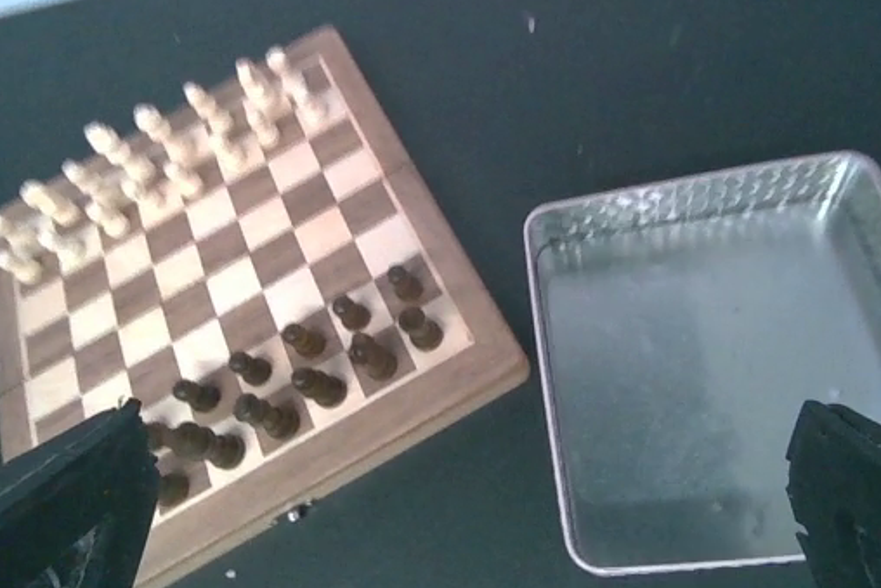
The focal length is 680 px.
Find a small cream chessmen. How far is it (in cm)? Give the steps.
Pixel: (39, 196)
Edge pixels: (21, 187), (77, 218)
Apparent size = √((77 - 21)² + (218 - 187)²) = 64 px
Actual size ≈ 3.9 cm
Distance from the camera = focal length · actual size / apparent size = 680 · 3.9 / 64 = 41.4 cm
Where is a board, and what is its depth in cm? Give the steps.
Pixel: (293, 228)
Edge pixels: (2, 447), (430, 199)
Apparent size = √((430 - 2)² + (447 - 199)²) = 495 px
Actual size ≈ 28.7 cm
Distance from the camera = focal length · actual size / apparent size = 680 · 28.7 / 495 = 39.4 cm
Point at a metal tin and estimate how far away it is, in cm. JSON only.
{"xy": [706, 302], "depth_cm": 35.5}
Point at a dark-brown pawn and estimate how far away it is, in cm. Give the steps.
Pixel: (371, 354)
Edge pixels: (353, 340), (393, 376)
Apparent size = √((393 - 353)² + (376 - 340)²) = 54 px
Actual size ≈ 2.9 cm
Distance from the camera = focal length · actual size / apparent size = 680 · 2.9 / 54 = 36.5 cm
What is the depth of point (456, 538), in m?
0.33
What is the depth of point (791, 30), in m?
0.43
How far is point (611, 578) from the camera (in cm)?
30.9
